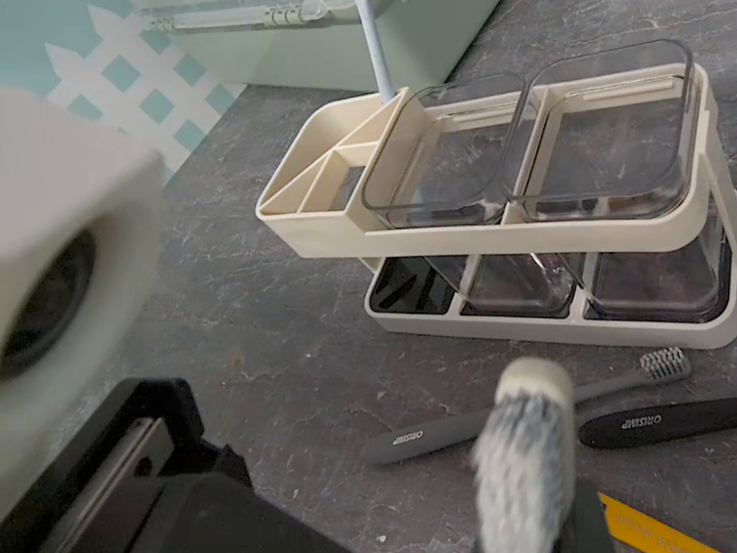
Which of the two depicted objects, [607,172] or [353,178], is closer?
[607,172]

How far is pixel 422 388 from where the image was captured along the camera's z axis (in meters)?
0.361

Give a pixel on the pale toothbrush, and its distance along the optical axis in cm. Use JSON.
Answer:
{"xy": [368, 12], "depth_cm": 28.7}

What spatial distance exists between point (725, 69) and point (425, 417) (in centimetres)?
27.6

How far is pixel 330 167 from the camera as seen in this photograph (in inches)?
12.96

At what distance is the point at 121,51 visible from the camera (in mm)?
752

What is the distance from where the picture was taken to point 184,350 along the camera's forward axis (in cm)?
53.3

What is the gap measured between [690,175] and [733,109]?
162 millimetres

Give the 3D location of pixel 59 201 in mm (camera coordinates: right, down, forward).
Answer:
(-30, -8, 71)

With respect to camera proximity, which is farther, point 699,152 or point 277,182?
point 277,182

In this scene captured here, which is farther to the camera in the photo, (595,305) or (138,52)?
(138,52)

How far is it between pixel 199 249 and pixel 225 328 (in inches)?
4.78

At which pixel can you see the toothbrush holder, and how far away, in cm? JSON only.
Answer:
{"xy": [501, 239], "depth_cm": 25.2}

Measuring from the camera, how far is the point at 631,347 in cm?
28.7

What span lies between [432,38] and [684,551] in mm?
393

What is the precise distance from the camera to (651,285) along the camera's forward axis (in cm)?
27.2

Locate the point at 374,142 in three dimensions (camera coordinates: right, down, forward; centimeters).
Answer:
(0.5, -6.9, 33.4)

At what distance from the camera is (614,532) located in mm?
247

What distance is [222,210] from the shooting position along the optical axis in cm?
63.0
